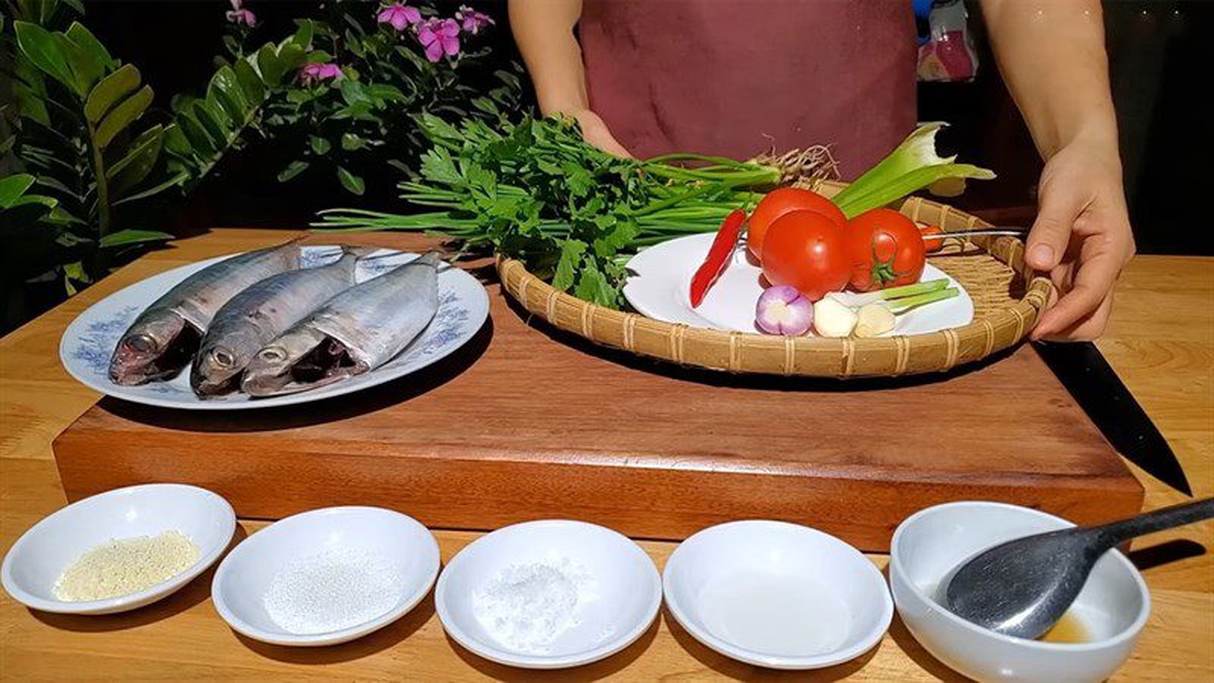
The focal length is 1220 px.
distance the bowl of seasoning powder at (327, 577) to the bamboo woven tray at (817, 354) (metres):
0.27
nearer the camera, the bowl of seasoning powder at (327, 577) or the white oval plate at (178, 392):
bowl of seasoning powder
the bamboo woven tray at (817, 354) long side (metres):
0.28
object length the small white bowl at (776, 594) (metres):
0.10
